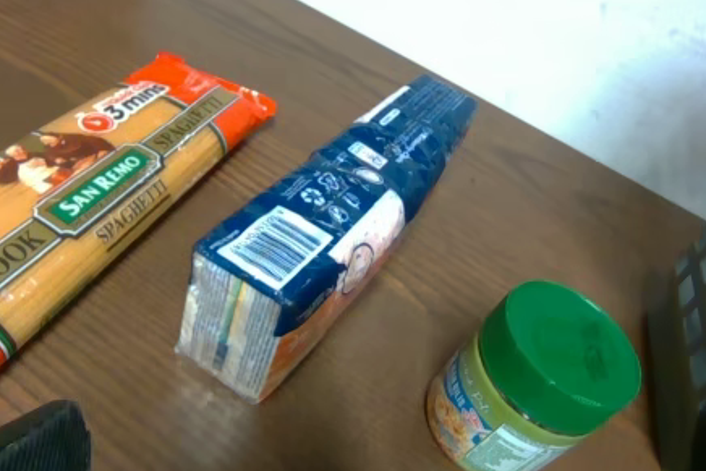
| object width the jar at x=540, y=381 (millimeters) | 61 |
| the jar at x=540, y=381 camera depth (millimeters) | 211 |
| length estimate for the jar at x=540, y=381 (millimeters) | 100 |
